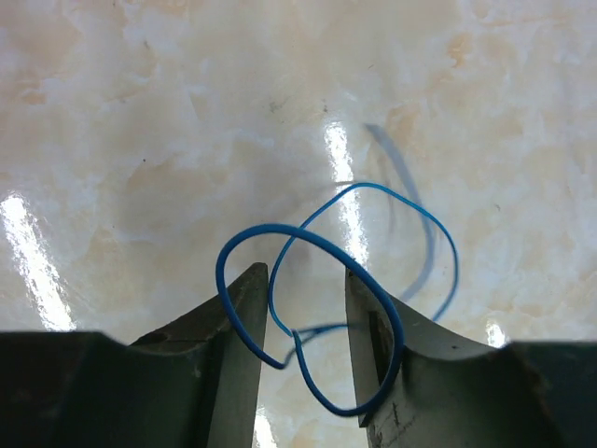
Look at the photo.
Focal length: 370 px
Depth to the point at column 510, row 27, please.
18.0 cm
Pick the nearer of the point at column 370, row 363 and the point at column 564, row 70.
The point at column 370, row 363
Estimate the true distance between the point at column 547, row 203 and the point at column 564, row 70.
7.2 cm
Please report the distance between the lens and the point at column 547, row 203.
20.5 cm
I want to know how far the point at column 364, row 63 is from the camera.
16.4 cm
